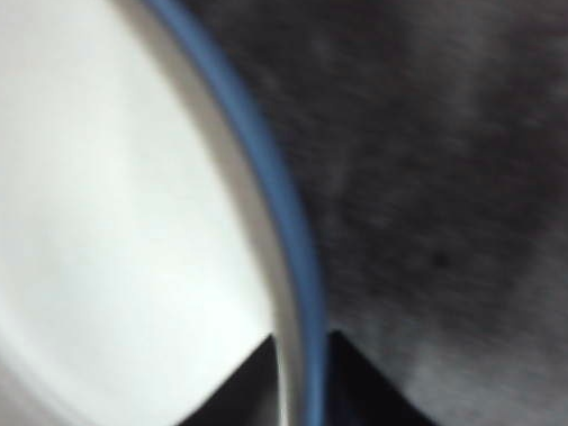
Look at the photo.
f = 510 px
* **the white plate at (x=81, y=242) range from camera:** 16.7 cm
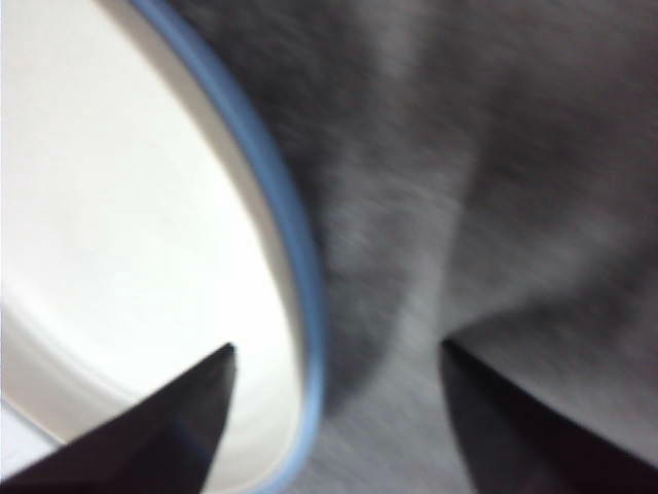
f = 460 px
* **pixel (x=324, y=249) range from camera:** 13.1 cm
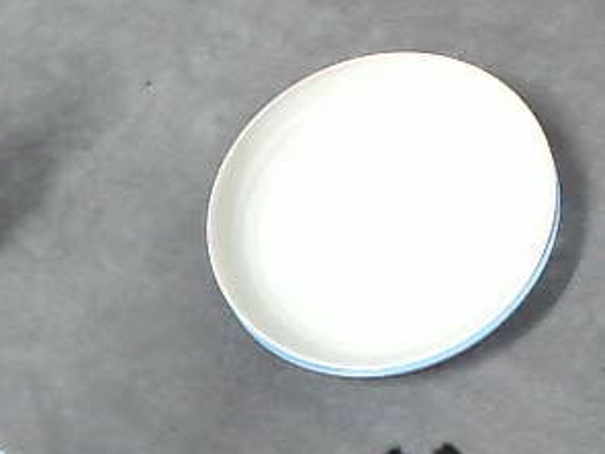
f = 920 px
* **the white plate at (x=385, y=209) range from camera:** 53.7 cm
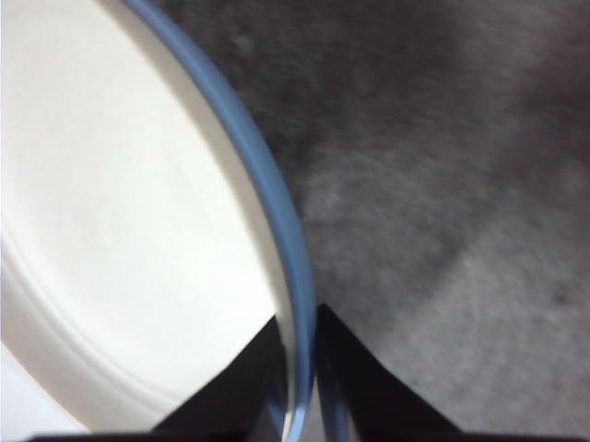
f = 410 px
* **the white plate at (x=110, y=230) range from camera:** 17.4 cm
